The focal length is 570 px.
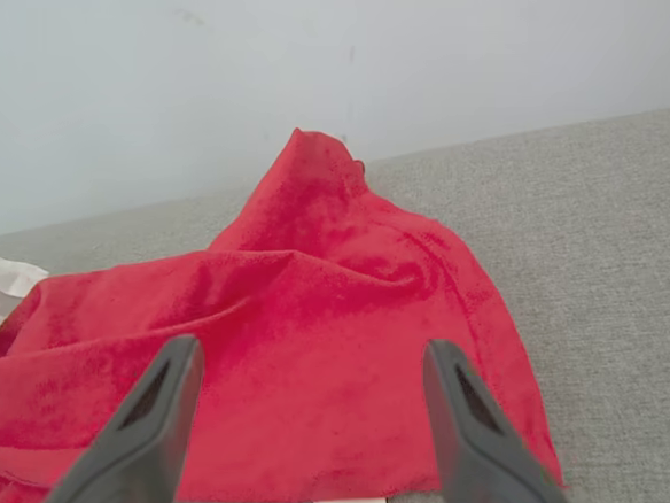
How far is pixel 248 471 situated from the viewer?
0.208 meters

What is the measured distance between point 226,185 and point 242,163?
0.128ft

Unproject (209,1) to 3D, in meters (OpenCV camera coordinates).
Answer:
(-0.128, -0.252, 0.602)

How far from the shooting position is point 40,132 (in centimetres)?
72.1

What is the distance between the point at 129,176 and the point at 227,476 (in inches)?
23.69

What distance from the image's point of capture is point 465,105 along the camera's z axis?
621 millimetres

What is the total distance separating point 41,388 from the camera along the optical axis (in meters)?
0.239

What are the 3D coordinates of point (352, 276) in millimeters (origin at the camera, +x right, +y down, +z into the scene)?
(8, 11, 259)

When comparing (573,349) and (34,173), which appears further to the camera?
(34,173)

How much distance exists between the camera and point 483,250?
279mm

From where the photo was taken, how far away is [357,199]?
0.325m

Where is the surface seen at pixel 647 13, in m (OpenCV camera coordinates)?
(0.286, -0.217, 0.547)

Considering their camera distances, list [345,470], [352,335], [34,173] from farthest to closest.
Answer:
[34,173] → [352,335] → [345,470]

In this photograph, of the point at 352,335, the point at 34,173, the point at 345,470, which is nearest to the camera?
the point at 345,470

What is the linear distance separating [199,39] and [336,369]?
495 millimetres

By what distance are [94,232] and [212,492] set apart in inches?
14.00

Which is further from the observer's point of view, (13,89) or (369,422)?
(13,89)

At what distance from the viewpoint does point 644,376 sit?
7.73 inches

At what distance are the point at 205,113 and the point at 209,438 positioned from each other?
513 mm

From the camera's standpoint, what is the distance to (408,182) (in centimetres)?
36.1

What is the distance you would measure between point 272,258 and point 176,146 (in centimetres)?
48.7

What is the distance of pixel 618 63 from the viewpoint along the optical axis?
57.6cm

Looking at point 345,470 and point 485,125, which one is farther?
point 485,125
